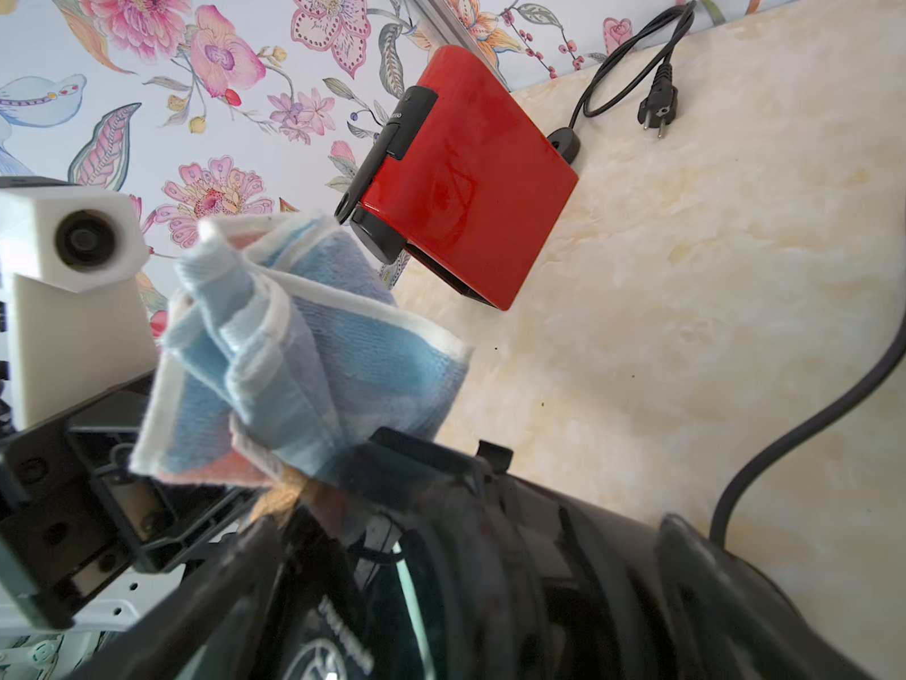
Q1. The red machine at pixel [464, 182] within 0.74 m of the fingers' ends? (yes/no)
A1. yes

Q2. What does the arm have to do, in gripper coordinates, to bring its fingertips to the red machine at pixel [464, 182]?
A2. left by 0.008 m, up by 0.036 m, forward by 0.351 m

